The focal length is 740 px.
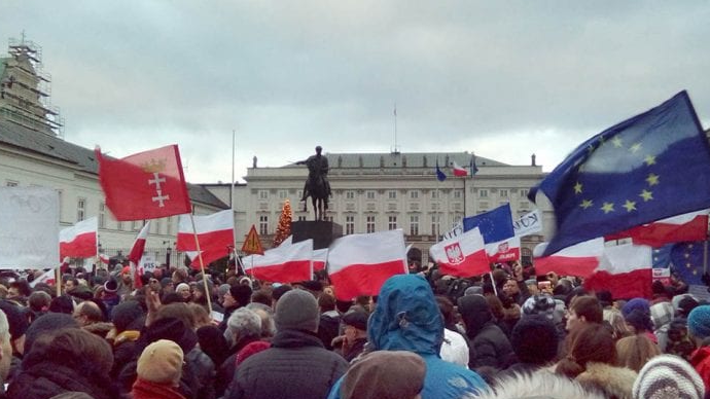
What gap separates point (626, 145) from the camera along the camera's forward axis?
4704 mm

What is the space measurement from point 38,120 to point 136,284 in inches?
2251

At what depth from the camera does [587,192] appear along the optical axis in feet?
15.6

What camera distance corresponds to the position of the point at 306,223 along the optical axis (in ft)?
67.6

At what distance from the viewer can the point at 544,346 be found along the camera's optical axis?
3.86 metres

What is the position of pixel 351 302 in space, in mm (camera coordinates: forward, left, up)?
(8979, 44, -1249)

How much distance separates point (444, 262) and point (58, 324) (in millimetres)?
7836

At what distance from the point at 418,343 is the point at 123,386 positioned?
2.19 meters

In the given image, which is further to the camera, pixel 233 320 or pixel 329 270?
pixel 329 270

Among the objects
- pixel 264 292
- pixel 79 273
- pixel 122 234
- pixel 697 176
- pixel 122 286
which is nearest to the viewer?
pixel 697 176

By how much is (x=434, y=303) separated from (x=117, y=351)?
103 inches

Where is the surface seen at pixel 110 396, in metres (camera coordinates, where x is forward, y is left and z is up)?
(3.00, 0.99, -0.80)

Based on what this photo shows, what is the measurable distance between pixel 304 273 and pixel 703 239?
5515mm

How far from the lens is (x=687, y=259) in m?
8.19

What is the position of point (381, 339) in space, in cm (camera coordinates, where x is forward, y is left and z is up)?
(277, -10, -52)

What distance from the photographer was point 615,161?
474cm

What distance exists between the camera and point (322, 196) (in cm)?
2498

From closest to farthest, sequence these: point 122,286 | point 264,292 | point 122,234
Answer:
point 264,292 < point 122,286 < point 122,234

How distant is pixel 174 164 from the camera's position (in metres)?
8.44

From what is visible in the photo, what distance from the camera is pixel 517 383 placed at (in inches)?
60.2

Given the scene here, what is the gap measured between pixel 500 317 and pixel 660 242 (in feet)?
7.67

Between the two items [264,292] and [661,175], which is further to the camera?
[264,292]
